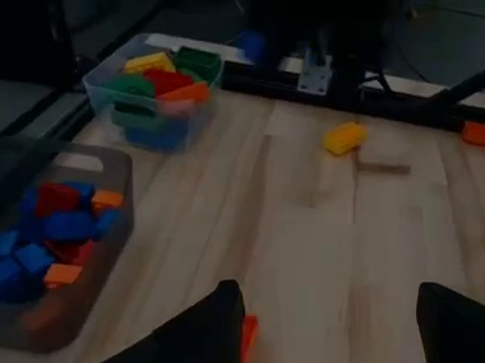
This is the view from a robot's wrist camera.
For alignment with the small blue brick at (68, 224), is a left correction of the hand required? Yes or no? yes
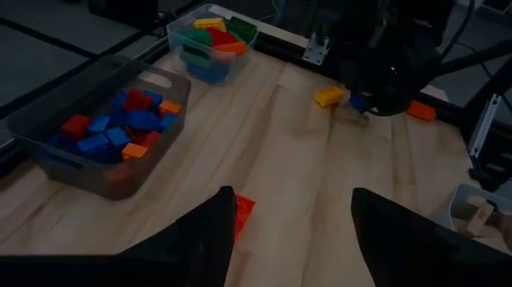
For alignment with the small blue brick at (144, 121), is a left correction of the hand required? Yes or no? yes
